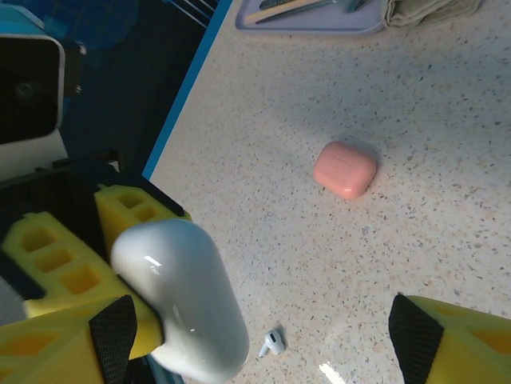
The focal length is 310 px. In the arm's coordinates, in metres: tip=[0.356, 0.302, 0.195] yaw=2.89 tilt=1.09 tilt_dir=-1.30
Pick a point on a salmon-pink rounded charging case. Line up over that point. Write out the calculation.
Salmon-pink rounded charging case: at (345, 170)
Spot straight below the gripper: (444, 321)
Error right in the picture ~ -0.047 m
Error up in the picture ~ 0.128 m
Picture right, in the arm's axes = (cos(yaw), sin(yaw)) = (cos(2.89), sin(2.89)) = (-0.969, 0.249)
Picture up, in the arm's axes = (-sin(yaw), cos(yaw)) = (-0.249, -0.969)
Move = error right * picture right + error up * picture up = -0.047 * (-0.969, 0.249) + 0.128 * (-0.249, -0.969) = (0.014, -0.136) m
Target = tip + move = (0.356, 0.302) + (0.014, -0.136) = (0.370, 0.166) m
Distance to move = sqrt(0.014**2 + (-0.136)**2) = 0.137 m
Already lined up (within 0.02 m)? 0.137 >= 0.02, so no
